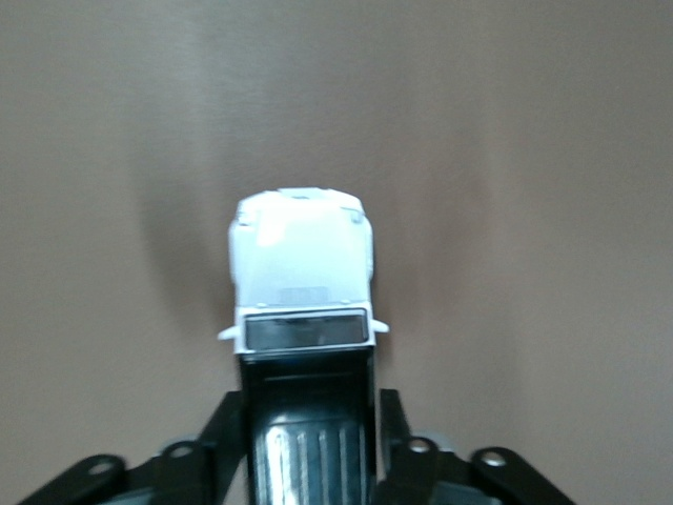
**how far away is the white jeep toy @ (302, 268) from the camera in this shot**
Estimated at 6 inches.

**How far from the camera would you say the point at (38, 276) is?**
Somewhere near 6 inches.

**Guess how far the point at (637, 235) is from the lens.**
Close to 7 inches.

**Please report the distance between the lens and the point at (266, 231).**
It's 6 inches away.

**How far does the camera sit from the point at (265, 145)?**
It's 6 inches away.

